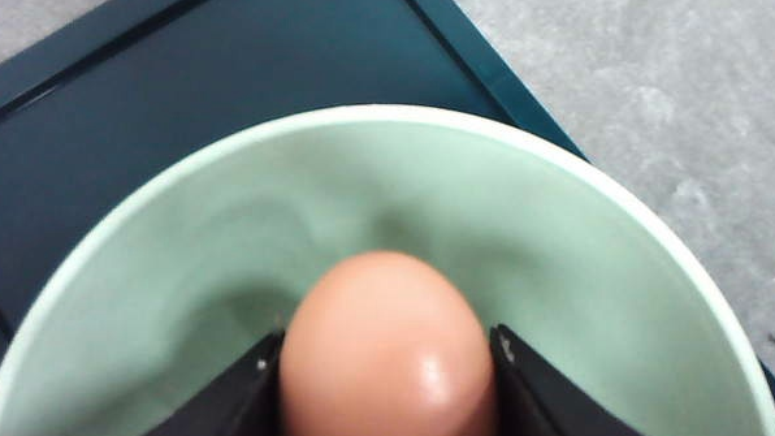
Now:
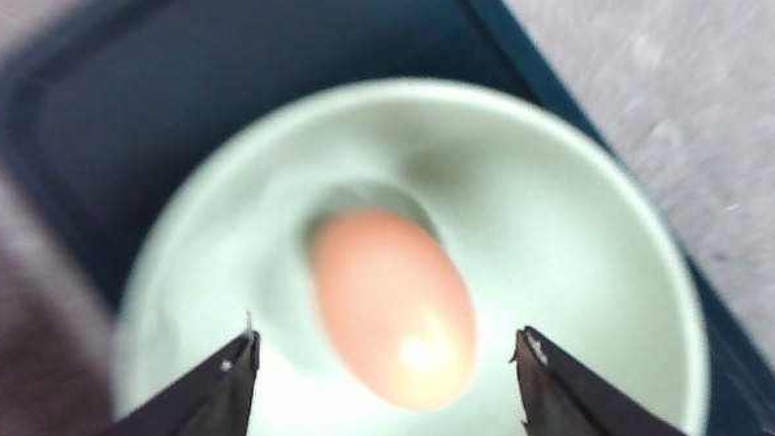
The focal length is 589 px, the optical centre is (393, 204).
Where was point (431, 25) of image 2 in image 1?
[416, 76]
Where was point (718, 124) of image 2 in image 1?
[748, 183]
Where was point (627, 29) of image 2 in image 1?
[633, 82]
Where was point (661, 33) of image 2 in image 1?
[671, 86]
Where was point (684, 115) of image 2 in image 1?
[708, 173]
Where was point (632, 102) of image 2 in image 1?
[648, 159]
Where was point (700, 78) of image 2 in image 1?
[720, 134]
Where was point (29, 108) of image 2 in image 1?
out of view
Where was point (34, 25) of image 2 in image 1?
out of view
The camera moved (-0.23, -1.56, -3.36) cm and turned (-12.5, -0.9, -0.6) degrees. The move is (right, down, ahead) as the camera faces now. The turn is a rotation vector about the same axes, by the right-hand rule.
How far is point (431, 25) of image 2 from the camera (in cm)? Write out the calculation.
Match in image 1: (416, 76)
Lens distortion: small
Corrected for the turn = (416, 76) rotated by (12.5, 0.9, 0.6) degrees = (430, -68)
Disparity in y = -68 - 25 = -93 px
Pixels from centre = -68 - 204 = -272 px
Depth = (focal length * move down - pixels from centre * move ahead) / disparity = (589 * (-1.56) - (-272) * (-3.36)) / (-93) = (-918.84 - 913.92) / (-93) = -1832.76 / (-93) = 19.7 cm
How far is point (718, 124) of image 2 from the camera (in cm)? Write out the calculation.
Match in image 1: (748, 183)
Lens distortion: small
Corrected for the turn = (748, 183) rotated by (12.5, 0.9, 0.6) degrees = (773, 54)
Disparity in y = 54 - 124 = -70 px
Pixels from centre = 54 - 204 = -150 px
Depth = (focal length * move down - pixels from centre * move ahead) / disparity = (589 * (-1.56) - (-150) * (-3.36)) / (-70) = (-918.84 - 504) / (-70) = -1422.84 / (-70) = 20.3 cm
